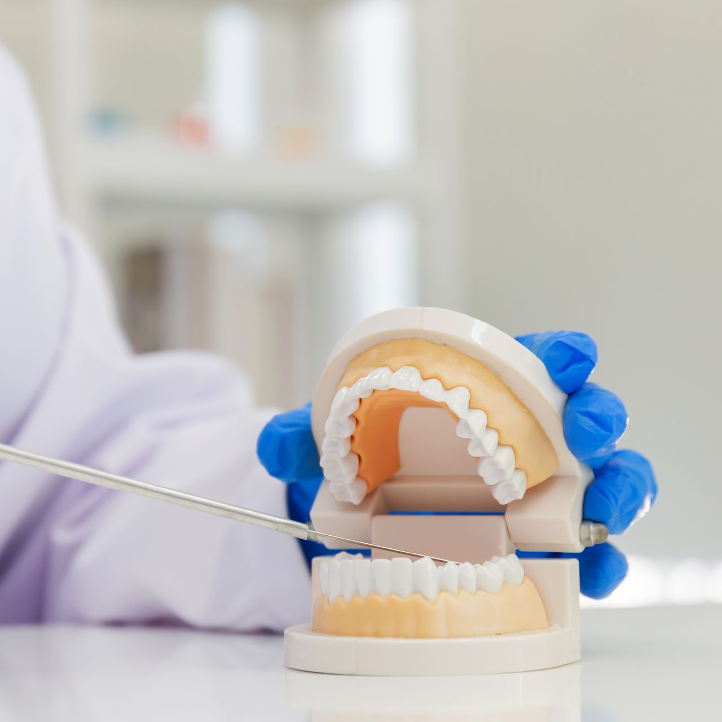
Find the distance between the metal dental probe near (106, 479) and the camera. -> 0.373 meters.
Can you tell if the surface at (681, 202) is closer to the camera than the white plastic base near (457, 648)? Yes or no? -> No.
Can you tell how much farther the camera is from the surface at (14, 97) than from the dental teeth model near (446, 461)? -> 0.180 meters.
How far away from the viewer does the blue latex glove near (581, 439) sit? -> 0.364 meters.
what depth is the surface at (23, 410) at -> 0.538 meters.
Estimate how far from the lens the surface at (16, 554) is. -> 0.544 meters.
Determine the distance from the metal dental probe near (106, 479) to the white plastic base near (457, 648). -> 0.087 meters.
